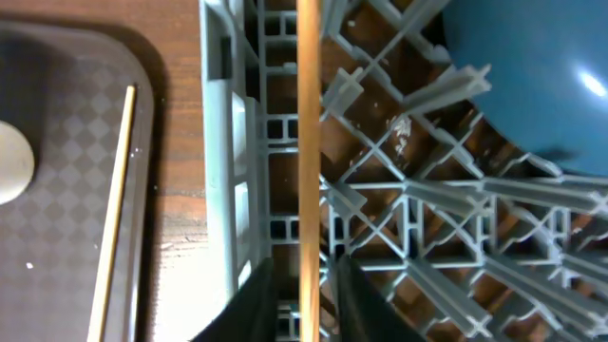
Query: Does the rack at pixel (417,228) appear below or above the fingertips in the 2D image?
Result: The rack at pixel (417,228) appears above the fingertips in the 2D image.
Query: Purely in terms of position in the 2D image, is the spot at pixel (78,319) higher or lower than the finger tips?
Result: In the 2D image, the spot at pixel (78,319) appears lower than the finger tips.
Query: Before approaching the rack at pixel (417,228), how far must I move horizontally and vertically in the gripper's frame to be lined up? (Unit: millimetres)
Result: Aligning the claw with the rack at pixel (417,228) in the tool frame takes 78 mm right and 51 mm down.
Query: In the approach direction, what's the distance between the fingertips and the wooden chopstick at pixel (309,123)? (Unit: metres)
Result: 0.011 m from the fingertips.
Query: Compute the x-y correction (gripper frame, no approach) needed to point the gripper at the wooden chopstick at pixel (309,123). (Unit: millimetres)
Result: Move the gripper 2 mm right and 47 mm up.
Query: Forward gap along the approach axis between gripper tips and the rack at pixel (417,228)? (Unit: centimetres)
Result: 10.1 cm forward.
